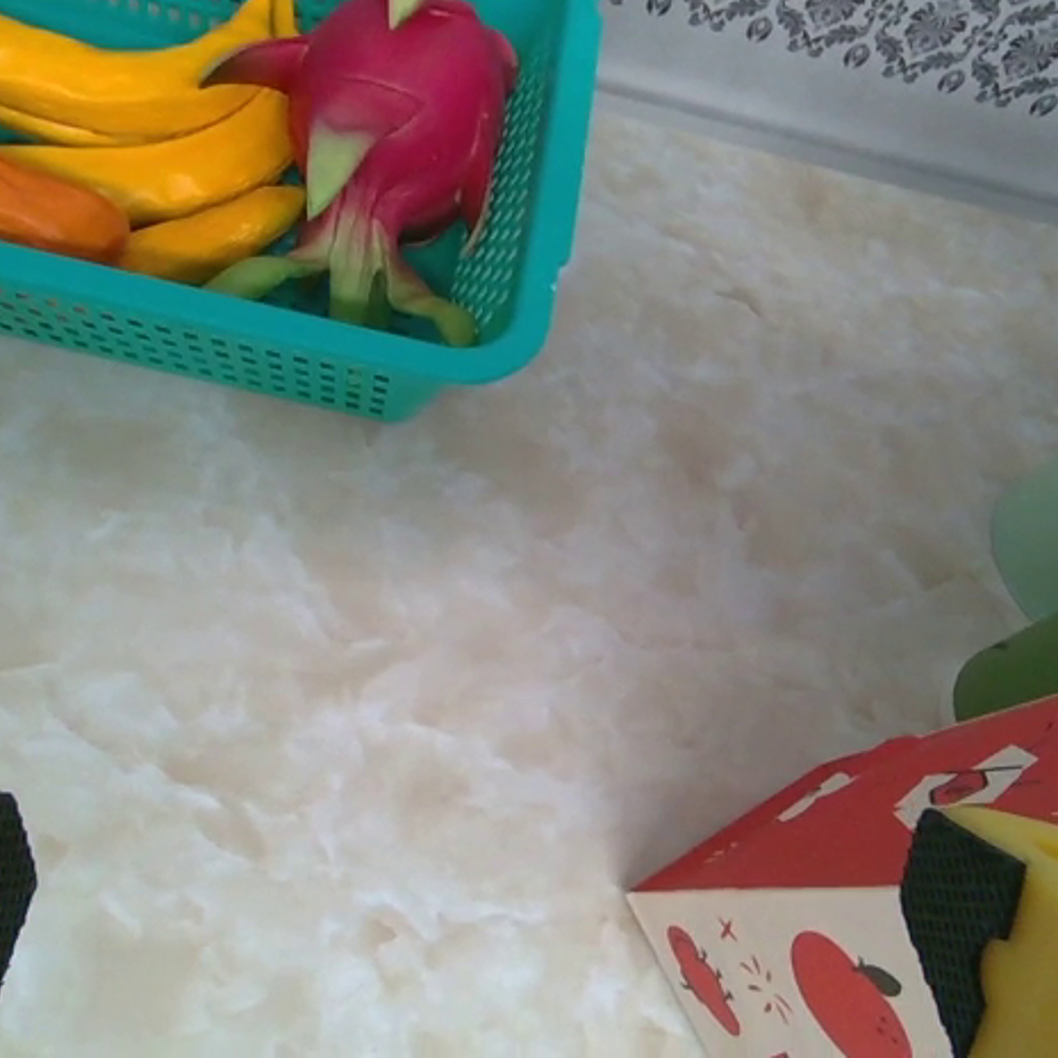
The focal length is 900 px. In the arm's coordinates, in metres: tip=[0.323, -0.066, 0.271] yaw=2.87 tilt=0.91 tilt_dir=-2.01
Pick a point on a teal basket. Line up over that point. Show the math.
Teal basket: at (290, 346)
Spot straight below the gripper: (310, 911)
Error right in the image ≈ -0.026 m
Error up in the image ≈ 0.171 m
Image right, in the arm's axes = (cos(yaw), sin(yaw)) = (cos(2.87), sin(2.87)) = (-0.963, 0.268)
Image up, in the arm's axes = (-sin(yaw), cos(yaw)) = (-0.268, -0.963)
Move = error right × image right + error up × image up = -0.026 × (-0.963, 0.268) + 0.171 × (-0.268, -0.963) = (-0.021, -0.172) m
Goal = tip + move = (0.323, -0.066) + (-0.021, -0.172) = (0.302, -0.238) m
Length of the move = √((-0.021)² + (-0.172)²) = 0.173 m
Lined up before the move (within 0.02 m)? 0.173 ≥ 0.02, so no
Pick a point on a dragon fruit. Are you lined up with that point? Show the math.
Dragon fruit: at (401, 80)
Spot straight below the gripper: (310, 911)
Error right in the image ≈ 0.006 m
Error up in the image ≈ 0.303 m
Image right, in the arm's axes = (cos(yaw), sin(yaw)) = (cos(2.87), sin(2.87)) = (-0.963, 0.268)
Image up, in the arm's axes = (-sin(yaw), cos(yaw)) = (-0.268, -0.963)
Move = error right × image right + error up × image up = 0.006 × (-0.963, 0.268) + 0.303 × (-0.268, -0.963) = (-0.087, -0.290) m
Goal = tip + move = (0.323, -0.066) + (-0.087, -0.290) = (0.236, -0.356) m
Length of the move = √((-0.087)² + (-0.290)²) = 0.303 m
Lined up (within 0.02 m)? 0.303 ≥ 0.02, so no
